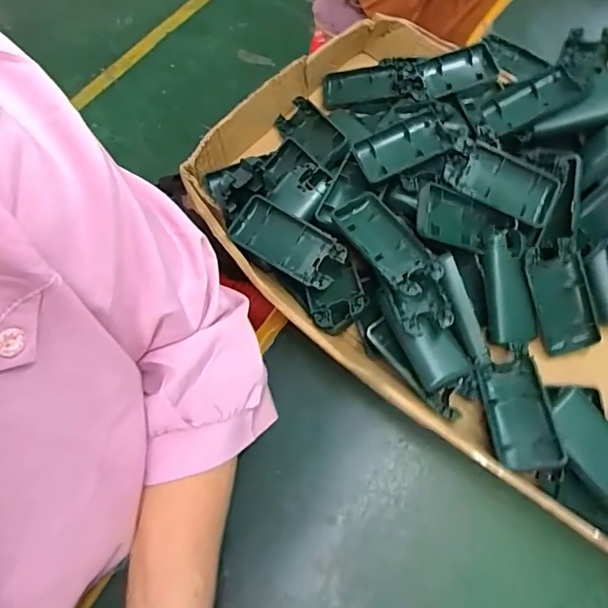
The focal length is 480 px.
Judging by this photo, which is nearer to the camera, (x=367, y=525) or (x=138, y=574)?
(x=138, y=574)

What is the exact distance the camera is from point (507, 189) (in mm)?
389

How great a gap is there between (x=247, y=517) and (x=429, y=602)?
138 mm

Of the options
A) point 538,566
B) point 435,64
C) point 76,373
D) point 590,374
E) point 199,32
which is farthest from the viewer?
point 199,32

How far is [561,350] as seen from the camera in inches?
15.68

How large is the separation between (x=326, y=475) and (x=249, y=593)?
90mm

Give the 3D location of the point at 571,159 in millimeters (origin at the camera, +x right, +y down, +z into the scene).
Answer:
(227, -123, 381)

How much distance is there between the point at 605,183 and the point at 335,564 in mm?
360

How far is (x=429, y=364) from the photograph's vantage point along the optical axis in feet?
1.172

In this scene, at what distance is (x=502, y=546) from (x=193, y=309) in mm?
280

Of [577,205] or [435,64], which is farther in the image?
[435,64]

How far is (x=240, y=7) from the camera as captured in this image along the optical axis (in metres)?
1.506

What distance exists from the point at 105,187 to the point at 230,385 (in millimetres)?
160

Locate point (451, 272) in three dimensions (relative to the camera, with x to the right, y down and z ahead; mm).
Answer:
(116, -26, 366)

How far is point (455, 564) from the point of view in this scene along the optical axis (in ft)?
1.175

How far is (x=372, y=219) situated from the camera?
1.285 ft

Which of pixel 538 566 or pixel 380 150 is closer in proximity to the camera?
pixel 538 566

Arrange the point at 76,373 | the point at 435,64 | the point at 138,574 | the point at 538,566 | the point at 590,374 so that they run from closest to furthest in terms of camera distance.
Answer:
the point at 76,373 < the point at 138,574 < the point at 538,566 < the point at 590,374 < the point at 435,64

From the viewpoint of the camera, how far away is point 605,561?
35.1cm

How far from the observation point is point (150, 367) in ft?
1.108

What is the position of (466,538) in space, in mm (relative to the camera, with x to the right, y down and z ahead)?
(120, 168, 366)

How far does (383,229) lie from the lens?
0.387 metres

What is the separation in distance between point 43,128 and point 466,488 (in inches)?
14.33
